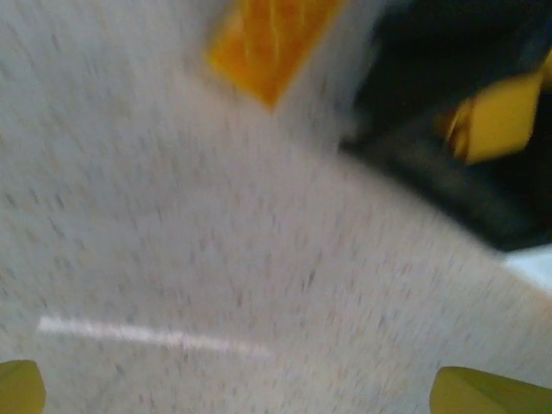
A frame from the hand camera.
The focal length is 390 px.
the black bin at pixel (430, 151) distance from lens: 6.1 inches
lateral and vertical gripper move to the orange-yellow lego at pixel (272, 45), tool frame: 0.5 inches right / 2.8 inches up
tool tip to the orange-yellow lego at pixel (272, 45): 4.5 inches
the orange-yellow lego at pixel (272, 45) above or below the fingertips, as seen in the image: above
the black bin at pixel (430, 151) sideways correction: 3.0 inches right
